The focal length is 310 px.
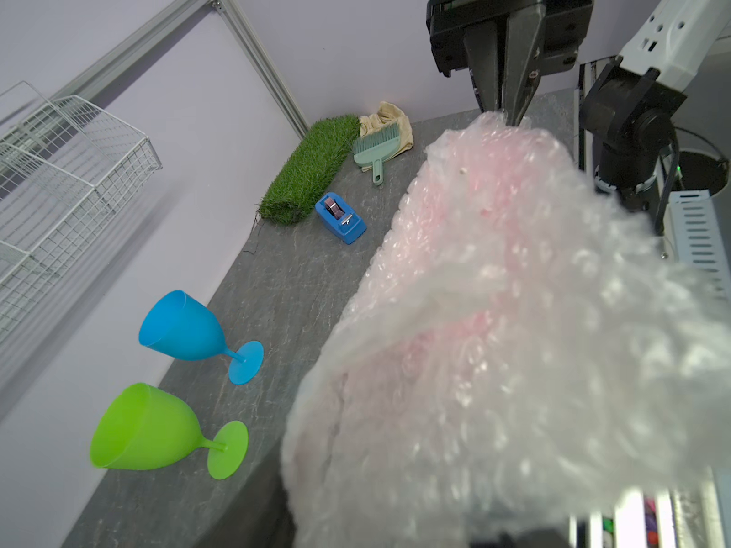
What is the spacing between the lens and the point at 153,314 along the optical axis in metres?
0.464

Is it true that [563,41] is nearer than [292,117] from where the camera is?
Yes

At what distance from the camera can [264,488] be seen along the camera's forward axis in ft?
0.221

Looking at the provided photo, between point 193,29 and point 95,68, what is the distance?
0.864 feet

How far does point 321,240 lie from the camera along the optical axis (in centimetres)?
64.1

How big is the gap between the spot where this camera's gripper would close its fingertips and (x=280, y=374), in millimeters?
442

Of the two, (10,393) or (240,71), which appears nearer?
(10,393)

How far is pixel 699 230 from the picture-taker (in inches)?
13.65

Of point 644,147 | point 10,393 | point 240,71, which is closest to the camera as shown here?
point 644,147

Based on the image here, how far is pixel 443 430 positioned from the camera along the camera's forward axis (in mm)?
61

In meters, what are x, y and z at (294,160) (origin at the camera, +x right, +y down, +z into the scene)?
(-0.183, -0.277, 0.800)

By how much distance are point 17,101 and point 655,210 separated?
3.021 ft

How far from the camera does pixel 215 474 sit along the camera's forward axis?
0.455 meters

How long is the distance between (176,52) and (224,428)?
734 mm

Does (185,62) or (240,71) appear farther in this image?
(240,71)

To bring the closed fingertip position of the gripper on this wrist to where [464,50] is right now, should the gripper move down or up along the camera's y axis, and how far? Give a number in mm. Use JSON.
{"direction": "up", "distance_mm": 193}

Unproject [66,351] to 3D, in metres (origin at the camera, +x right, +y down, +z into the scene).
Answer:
(-0.531, 0.129, 0.562)

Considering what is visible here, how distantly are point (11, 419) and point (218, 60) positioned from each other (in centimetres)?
78.1

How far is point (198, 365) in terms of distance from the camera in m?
0.601

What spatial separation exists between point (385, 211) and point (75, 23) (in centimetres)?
61.1

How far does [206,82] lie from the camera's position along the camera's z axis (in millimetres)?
741

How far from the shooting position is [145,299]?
2.156ft

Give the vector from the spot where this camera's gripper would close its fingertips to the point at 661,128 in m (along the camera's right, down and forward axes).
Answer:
(0.308, -0.193, 0.215)

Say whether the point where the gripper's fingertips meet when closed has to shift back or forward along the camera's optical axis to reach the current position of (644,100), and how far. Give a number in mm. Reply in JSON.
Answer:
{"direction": "forward", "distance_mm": 204}

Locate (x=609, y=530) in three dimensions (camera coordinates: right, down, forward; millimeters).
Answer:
(211, 208, 261)

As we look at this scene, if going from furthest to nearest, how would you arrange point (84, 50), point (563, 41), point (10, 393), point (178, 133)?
point (178, 133)
point (84, 50)
point (10, 393)
point (563, 41)

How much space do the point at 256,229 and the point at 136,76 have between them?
358 mm
